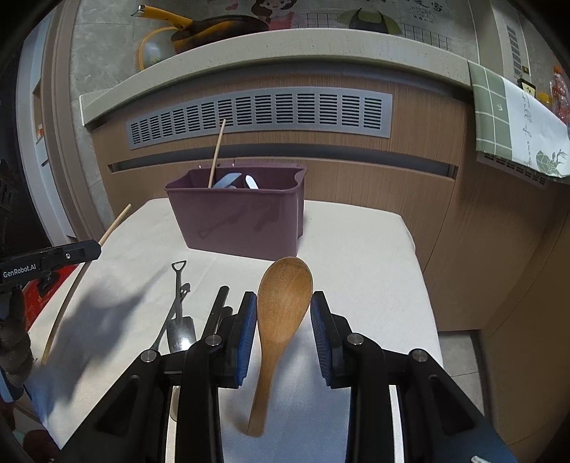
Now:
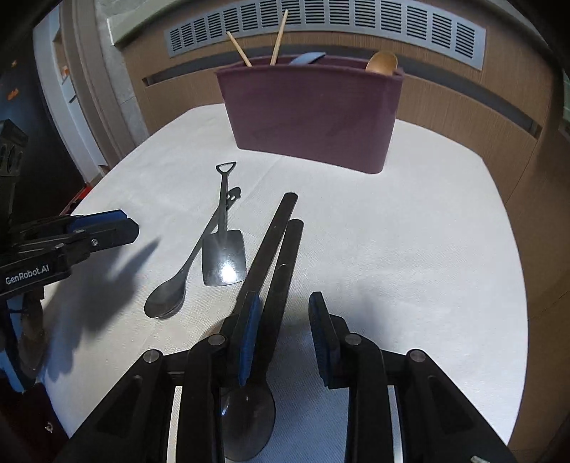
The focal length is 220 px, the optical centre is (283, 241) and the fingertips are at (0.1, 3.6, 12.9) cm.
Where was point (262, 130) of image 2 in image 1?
[206, 230]
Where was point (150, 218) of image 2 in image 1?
[125, 305]
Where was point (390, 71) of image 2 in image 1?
[289, 183]
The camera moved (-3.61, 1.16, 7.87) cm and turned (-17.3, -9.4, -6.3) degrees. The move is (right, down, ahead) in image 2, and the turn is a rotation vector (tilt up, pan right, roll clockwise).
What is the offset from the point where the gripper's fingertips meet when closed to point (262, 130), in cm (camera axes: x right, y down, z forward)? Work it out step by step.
In image 1: (206, 230)
Lens distortion: too large to triangulate
Depth ≈ 21.5 cm
Right of the camera ≈ -2.2 cm
Down from the camera ≈ -12.0 cm
From the fingertips = (right, down, depth) - fingertips = (-2.2, -12.0, 21.5) - (0.1, 3.6, 12.9) = (-2.3, -15.6, 8.6) cm
Would the fingertips close on that exact spot? no
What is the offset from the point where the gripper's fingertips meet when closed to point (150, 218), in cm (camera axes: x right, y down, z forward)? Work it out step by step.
In image 1: (125, 305)
Lens distortion: too large to triangulate
Depth ≈ 19.4 cm
Right of the camera ≈ -13.5 cm
Down from the camera ≈ -2.4 cm
From the fingertips = (right, down, depth) - fingertips = (-13.5, -2.4, 19.4) - (0.1, 3.6, 12.9) = (-13.6, -6.0, 6.5) cm
Would the fingertips close on that exact spot? no
